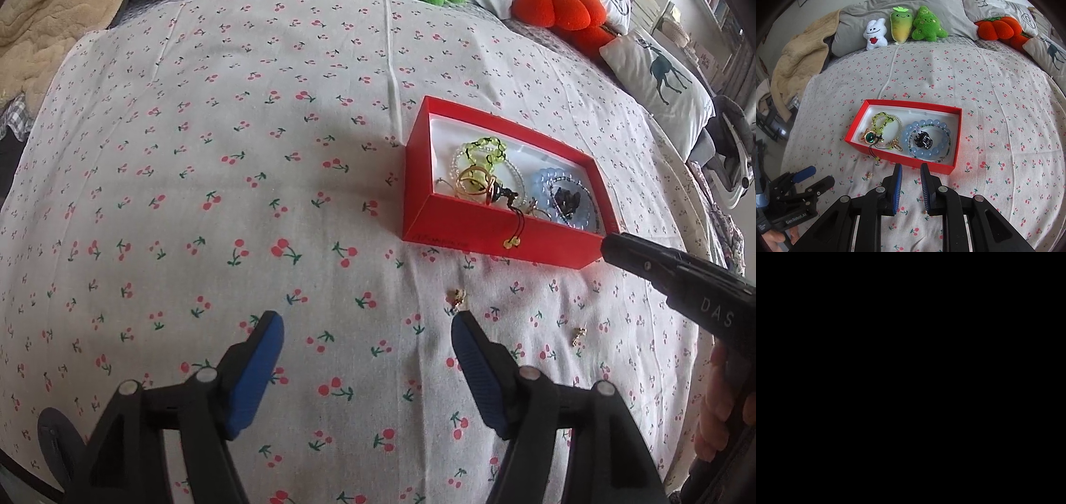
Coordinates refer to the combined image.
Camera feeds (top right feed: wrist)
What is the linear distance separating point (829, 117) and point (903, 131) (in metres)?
0.263

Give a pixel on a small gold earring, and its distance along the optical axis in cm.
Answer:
(868, 175), 19.9 cm

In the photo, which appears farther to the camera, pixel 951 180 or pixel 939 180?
pixel 951 180

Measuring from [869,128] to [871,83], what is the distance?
19.8 centimetres

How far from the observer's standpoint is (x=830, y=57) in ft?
1.950

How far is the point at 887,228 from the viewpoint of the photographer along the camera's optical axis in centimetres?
14.6

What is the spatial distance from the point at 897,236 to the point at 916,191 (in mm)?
83

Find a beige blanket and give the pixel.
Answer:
(794, 62)

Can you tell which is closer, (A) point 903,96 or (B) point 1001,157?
(B) point 1001,157

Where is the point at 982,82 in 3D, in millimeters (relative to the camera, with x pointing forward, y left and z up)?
(257, -191, 146)

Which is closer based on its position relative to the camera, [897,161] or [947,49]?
[897,161]

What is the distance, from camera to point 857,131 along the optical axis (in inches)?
7.92

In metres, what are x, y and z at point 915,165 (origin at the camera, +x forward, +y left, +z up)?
(0.180, -0.005, -0.045)

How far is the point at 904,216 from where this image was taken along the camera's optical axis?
0.156 metres

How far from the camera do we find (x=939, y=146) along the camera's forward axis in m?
0.166

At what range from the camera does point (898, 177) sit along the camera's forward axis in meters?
0.094

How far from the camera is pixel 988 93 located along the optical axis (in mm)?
240

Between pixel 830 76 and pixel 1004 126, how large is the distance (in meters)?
0.626

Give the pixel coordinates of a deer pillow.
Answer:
(1048, 52)

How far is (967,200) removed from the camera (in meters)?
0.067

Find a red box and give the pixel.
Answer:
[891,158]
